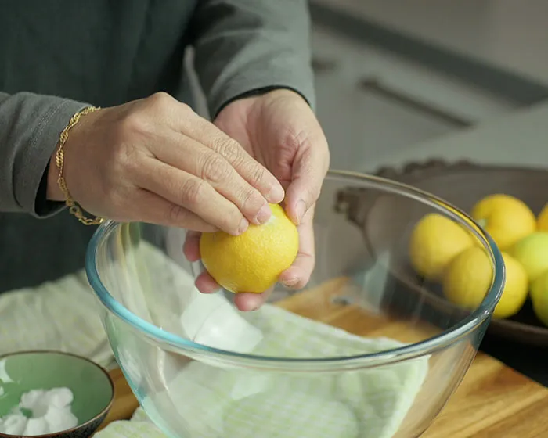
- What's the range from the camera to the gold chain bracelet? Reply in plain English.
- In this image, the depth of the gold chain bracelet is roughly 0.82 metres.
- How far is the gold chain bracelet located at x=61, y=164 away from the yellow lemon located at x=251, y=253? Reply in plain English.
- Measured in 3D, the distance from the gold chain bracelet located at x=61, y=164 to the yellow lemon located at x=251, y=253 is 0.14 metres.
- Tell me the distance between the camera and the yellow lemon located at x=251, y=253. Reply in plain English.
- The image puts the yellow lemon located at x=251, y=253 at a depth of 0.82 metres.
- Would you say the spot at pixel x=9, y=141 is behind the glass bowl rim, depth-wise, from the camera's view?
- Yes
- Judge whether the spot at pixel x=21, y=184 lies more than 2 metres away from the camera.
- No
